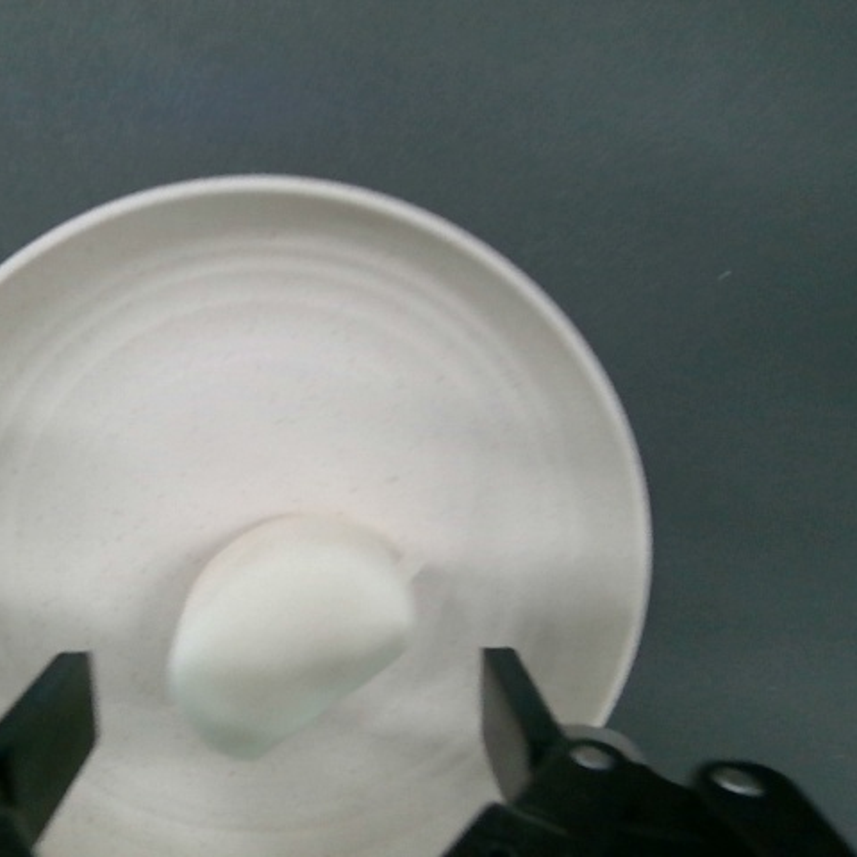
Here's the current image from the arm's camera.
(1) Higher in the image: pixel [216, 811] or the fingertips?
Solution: the fingertips
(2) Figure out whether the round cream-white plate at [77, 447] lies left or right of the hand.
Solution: left
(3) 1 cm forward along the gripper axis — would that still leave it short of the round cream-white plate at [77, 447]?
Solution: yes
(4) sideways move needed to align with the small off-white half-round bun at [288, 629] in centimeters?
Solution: left by 0.2 cm
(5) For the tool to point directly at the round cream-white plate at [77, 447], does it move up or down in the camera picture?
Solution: up
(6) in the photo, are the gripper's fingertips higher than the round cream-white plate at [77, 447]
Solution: no
